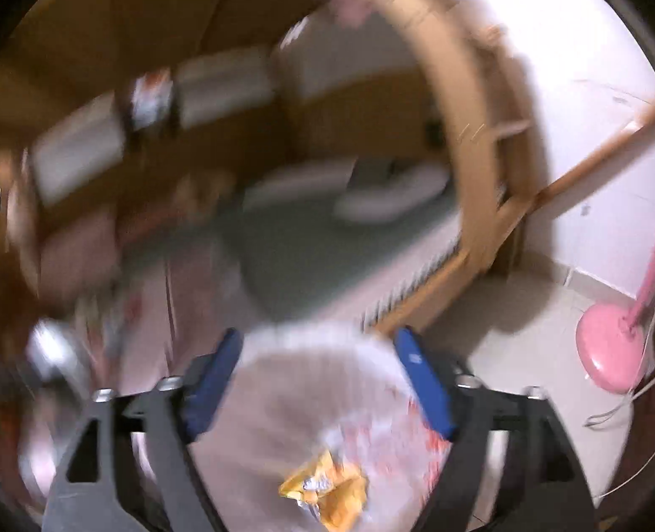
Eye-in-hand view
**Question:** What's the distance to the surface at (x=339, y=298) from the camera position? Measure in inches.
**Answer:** 17.7 in

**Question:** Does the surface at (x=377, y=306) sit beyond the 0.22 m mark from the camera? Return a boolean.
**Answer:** true

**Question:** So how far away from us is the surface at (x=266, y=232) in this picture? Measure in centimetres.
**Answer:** 77.8 cm

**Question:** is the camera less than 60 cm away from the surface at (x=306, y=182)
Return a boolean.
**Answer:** false

